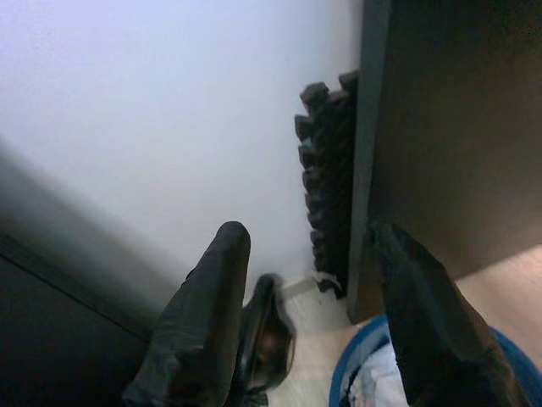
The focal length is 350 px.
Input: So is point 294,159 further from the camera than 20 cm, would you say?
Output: Yes
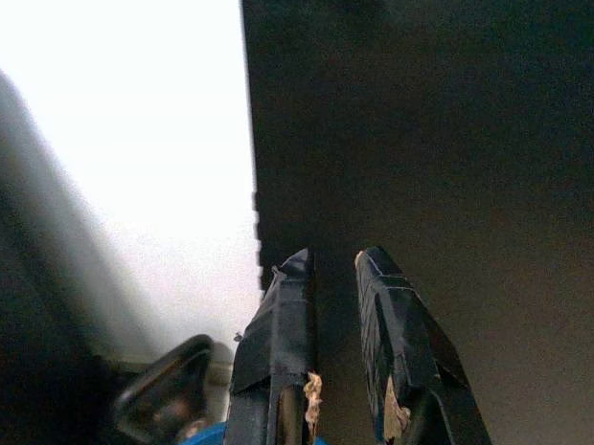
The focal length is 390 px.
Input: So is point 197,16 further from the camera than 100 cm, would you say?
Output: No
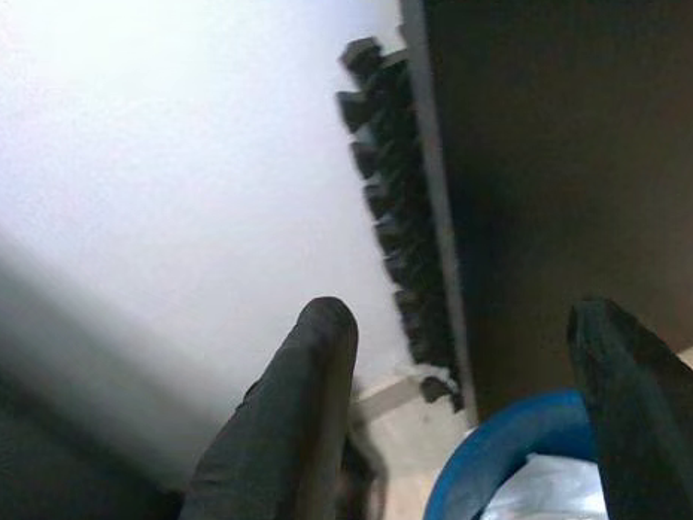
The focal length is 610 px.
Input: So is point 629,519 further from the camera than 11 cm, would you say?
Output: No
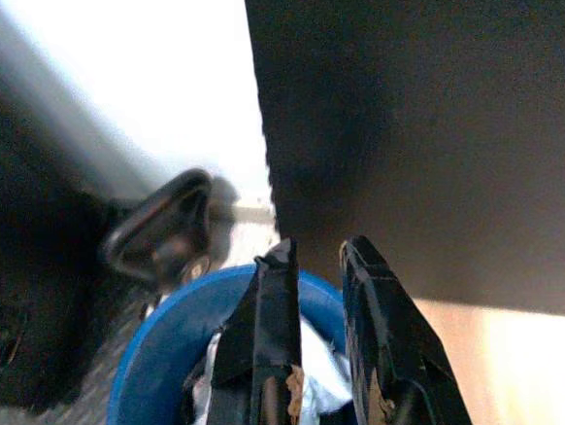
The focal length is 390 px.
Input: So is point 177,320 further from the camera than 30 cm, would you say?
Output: Yes
